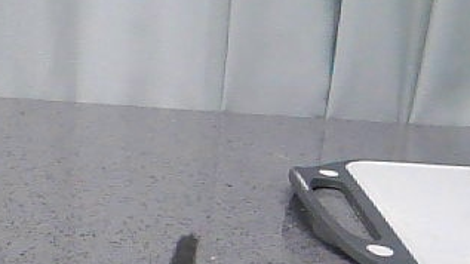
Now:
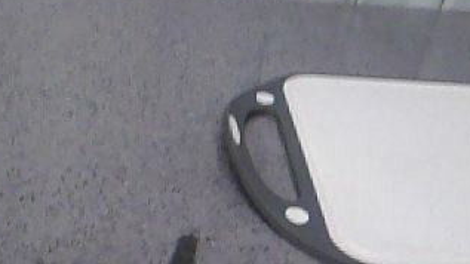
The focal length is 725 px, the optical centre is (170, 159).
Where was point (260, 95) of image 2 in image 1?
[323, 171]
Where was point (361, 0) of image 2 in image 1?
[412, 119]
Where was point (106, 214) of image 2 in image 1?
[172, 247]
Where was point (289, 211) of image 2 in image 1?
[371, 247]
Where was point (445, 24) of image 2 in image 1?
out of view
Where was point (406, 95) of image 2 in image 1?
out of view
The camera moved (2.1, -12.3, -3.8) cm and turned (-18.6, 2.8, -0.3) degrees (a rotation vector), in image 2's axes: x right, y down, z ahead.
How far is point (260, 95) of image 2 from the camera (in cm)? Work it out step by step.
In image 1: (323, 171)
Lens distortion: small
With the camera's turn undone = (323, 171) rotated by (18.6, -2.8, 0.3) degrees = (293, -70)
Shift in y = -70 - 95 = -165 px
Pixels from centre = -70 - 159 = -229 px
Depth = (focal length * move down - pixels from centre * move ahead) / shift = (725 * (-12.3) - (-229) * (-3.8)) / (-165) = (-8917.5 - 870.2) / (-165) = -9787.7 / (-165) = 59.3 cm
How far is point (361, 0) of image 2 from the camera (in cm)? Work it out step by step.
In image 1: (412, 119)
Lens distortion: small
With the camera's turn undone = (412, 119) rotated by (18.6, -2.8, 0.3) degrees = (390, -126)
Shift in y = -126 - 0 = -126 px
Pixels from centre = -126 - 159 = -285 px
Depth = (focal length * move down - pixels from centre * move ahead) / shift = (725 * (-12.3) - (-285) * (-3.8)) / (-126) = (-8917.5 - 1083) / (-126) = -10000.5 / (-126) = 79.4 cm
